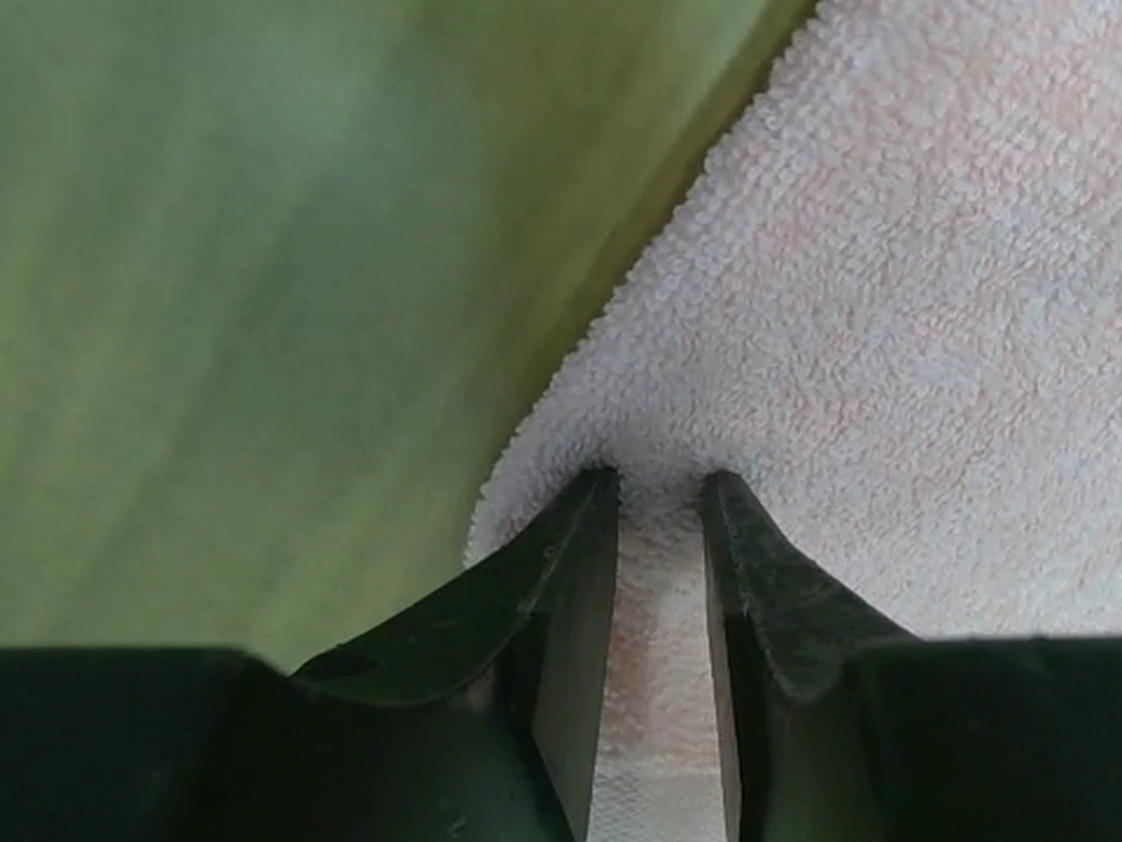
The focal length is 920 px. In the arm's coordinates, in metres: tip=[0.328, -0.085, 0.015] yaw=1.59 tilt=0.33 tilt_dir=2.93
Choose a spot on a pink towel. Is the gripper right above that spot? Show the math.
Pink towel: at (1041, 297)
Going straight down, the gripper lands at: (656, 485)
Gap right in the picture ≈ 0.058 m
Gap up in the picture ≈ 0.033 m
Picture right, in the arm's axes = (cos(yaw), sin(yaw)) = (cos(1.59), sin(1.59)) = (-0.019, 1.000)
Picture up, in the arm's axes = (-sin(yaw), cos(yaw)) = (-1.000, -0.019)
Move = gap right × picture right + gap up × picture up = 0.058 × (-0.019, 1.000) + 0.033 × (-1.000, -0.019) = (-0.034, 0.057) m
Target = tip + move = (0.328, -0.085) + (-0.034, 0.057) = (0.294, -0.028) m
Length of the move = √((-0.034)² + 0.057²) = 0.066 m
Lined up (within 0.02 m)? 0.066 ≥ 0.02, so no
